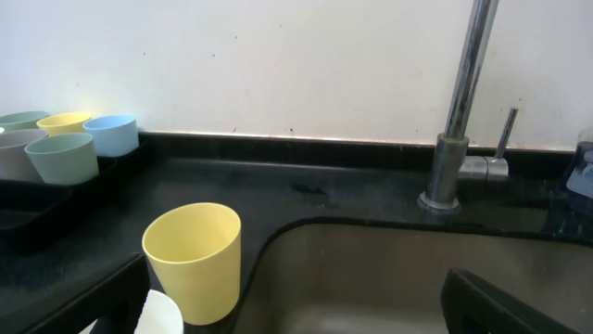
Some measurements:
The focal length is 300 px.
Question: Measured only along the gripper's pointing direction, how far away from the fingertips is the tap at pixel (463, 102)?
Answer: about 293 millimetres

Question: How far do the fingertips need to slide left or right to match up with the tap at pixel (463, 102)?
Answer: right by 198 millimetres

